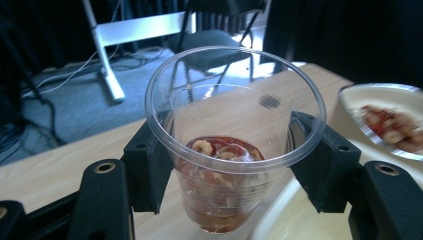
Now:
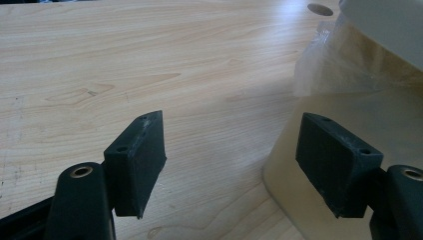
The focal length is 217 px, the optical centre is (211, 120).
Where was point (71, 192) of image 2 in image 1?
on the gripper
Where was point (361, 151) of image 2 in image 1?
on the gripper
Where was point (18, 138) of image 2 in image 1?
out of view
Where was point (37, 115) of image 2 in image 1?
out of view
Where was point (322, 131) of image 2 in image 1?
on the gripper
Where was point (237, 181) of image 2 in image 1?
out of view
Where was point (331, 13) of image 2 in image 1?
[279, 103]
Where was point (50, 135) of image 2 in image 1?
out of view
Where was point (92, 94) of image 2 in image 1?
out of view
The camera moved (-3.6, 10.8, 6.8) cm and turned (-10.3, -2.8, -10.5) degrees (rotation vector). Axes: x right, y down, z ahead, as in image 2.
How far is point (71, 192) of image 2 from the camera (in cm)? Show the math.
Match in image 1: it moves with the camera, so can't triangulate
Depth by eye: about 5.8 cm
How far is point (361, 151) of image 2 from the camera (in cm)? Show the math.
Match in image 1: it moves with the camera, so can't triangulate
Depth by eye: about 6.9 cm
